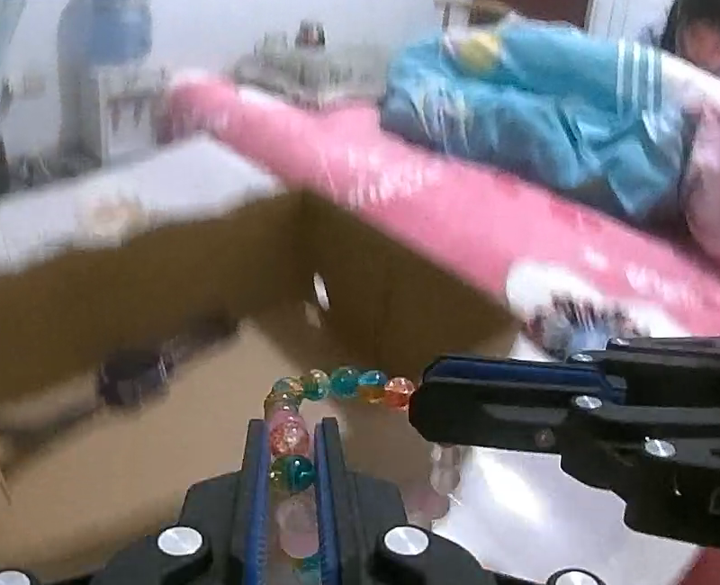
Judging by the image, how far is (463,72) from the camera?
3.005ft

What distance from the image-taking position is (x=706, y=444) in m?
0.090

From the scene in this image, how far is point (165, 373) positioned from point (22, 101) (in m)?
1.953

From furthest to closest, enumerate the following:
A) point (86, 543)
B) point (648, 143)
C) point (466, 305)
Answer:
1. point (648, 143)
2. point (466, 305)
3. point (86, 543)

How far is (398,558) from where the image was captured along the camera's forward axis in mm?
74

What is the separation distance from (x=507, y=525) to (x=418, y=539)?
28.7 cm

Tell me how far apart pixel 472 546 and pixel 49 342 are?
0.324 m

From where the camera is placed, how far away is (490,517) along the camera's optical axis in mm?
332

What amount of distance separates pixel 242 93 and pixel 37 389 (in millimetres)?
707

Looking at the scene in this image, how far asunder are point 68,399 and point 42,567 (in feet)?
0.692

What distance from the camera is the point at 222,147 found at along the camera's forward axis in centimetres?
77.5

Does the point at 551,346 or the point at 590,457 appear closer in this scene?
the point at 590,457

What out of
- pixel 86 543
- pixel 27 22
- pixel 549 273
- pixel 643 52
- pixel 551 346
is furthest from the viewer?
pixel 27 22

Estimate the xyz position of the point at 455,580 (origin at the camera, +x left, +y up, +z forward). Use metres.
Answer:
(-0.014, -0.040, 0.070)

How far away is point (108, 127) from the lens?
1.865 metres

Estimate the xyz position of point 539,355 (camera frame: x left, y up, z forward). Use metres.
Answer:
(-0.154, -0.052, 0.454)

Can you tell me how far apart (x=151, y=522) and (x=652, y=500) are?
0.600 ft

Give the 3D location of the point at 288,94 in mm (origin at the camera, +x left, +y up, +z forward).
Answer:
(119, 345, 915)

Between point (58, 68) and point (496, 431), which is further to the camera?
point (58, 68)

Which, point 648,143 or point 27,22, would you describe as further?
point 27,22

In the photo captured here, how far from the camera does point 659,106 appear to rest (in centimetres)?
73.8

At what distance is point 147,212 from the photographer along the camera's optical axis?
626 millimetres

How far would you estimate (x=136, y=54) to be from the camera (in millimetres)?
1811
